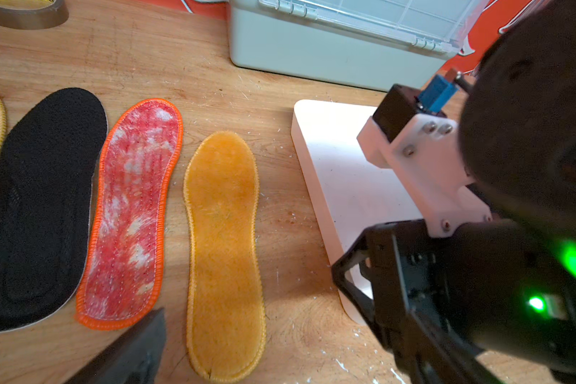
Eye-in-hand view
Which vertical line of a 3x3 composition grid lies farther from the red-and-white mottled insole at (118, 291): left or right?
right
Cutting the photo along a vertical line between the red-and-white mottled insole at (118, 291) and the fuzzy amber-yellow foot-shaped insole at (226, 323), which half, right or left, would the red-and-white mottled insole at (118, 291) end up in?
left
